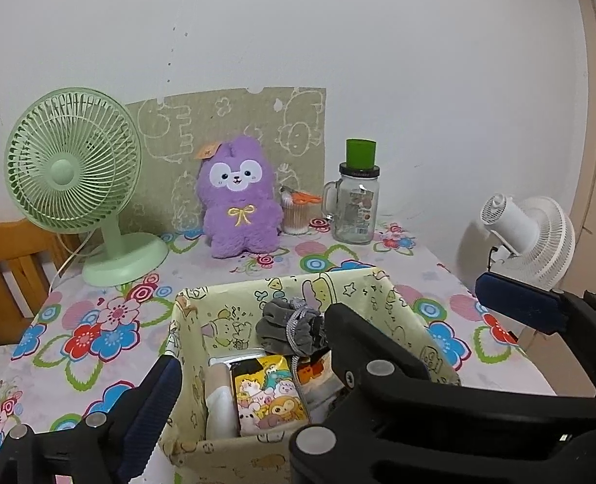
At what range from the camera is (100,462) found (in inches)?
1.82

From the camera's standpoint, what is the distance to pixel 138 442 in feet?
0.21

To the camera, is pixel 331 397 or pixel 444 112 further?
pixel 444 112

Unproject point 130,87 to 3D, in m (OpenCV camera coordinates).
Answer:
(-0.310, -0.308, 0.453)

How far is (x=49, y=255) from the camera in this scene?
0.53 metres

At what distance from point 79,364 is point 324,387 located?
296 millimetres

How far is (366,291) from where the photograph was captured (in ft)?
0.96

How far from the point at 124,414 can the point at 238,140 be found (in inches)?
21.19

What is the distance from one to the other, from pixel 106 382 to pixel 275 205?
15.09 inches

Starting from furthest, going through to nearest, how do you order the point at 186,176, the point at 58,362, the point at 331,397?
the point at 186,176, the point at 58,362, the point at 331,397

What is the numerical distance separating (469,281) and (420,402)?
1.00 m

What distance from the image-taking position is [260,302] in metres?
0.27

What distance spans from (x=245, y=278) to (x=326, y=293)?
0.20 meters

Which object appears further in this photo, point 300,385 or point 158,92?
point 158,92

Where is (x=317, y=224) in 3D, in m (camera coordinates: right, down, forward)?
(0.041, -0.037, 0.628)

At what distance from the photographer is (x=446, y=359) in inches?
7.10

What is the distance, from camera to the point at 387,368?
0.227ft

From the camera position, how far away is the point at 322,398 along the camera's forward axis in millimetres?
220

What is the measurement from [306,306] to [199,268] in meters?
0.28

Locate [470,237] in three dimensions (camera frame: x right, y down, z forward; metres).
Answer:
(0.524, -0.027, 0.803)

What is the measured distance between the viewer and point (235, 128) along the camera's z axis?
1.790 ft

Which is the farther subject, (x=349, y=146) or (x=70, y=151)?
(x=349, y=146)

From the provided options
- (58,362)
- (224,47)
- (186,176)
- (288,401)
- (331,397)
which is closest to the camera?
(288,401)
